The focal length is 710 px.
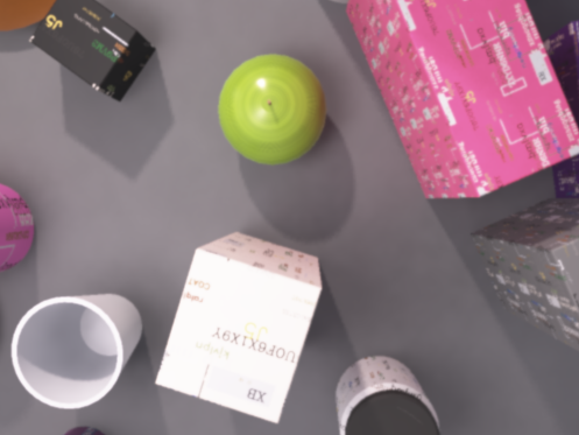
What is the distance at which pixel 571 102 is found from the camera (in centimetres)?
51.9

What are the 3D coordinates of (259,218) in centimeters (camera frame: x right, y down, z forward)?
(-2.5, 0.1, 58.7)

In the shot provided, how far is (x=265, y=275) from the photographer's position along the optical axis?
14.92 inches

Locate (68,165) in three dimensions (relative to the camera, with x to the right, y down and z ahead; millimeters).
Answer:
(-184, -43, 590)

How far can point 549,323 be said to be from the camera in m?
0.459

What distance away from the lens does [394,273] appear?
58.4 centimetres

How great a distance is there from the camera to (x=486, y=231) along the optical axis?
0.555m

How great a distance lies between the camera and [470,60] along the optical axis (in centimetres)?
39.8

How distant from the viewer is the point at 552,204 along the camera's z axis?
0.538 meters

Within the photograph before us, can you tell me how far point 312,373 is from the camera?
1.930ft

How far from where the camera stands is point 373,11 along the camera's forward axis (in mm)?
472
